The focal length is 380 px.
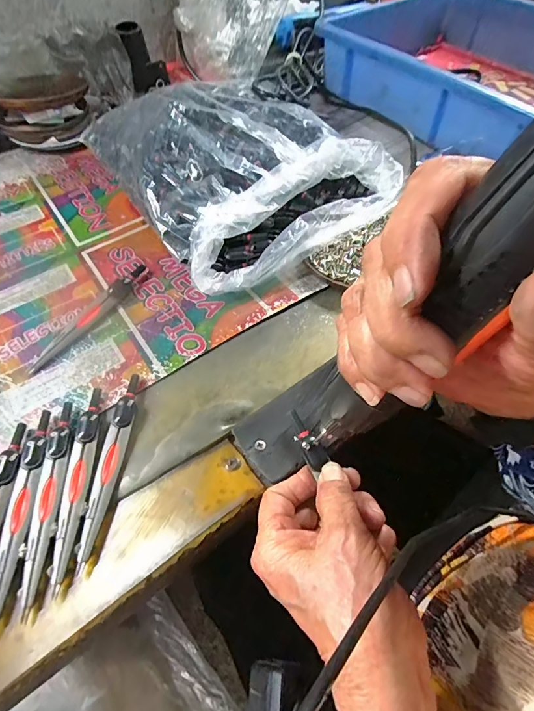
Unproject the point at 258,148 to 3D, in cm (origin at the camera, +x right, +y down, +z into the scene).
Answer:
(-0.9, -20.8, 39.0)

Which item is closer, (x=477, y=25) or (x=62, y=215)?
(x=62, y=215)

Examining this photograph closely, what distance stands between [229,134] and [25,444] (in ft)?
1.115

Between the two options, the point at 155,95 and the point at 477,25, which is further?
the point at 477,25

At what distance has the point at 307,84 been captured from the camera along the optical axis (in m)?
0.500

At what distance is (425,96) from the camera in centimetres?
44.7

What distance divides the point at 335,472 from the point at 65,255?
13.02 inches

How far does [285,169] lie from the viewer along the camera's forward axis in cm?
37.2

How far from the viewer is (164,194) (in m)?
0.368

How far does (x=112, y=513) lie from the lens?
23.7cm

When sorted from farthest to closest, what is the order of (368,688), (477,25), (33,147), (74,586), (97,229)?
(477,25)
(33,147)
(97,229)
(74,586)
(368,688)

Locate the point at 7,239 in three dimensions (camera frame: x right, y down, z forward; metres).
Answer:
(-0.268, -0.119, 0.395)

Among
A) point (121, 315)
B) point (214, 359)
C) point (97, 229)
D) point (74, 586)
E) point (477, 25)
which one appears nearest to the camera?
point (74, 586)

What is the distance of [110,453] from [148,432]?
1.11 inches

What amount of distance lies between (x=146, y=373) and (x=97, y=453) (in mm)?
71

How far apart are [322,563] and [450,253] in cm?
14.7

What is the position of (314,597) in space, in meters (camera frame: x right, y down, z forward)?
(0.022, 0.111, 0.172)

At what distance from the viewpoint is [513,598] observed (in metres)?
0.247

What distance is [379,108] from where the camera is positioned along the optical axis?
509 mm

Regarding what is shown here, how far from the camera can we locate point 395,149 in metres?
0.483

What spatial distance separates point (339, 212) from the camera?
373 mm

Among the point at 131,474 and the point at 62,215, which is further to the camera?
the point at 62,215

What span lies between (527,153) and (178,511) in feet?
0.785
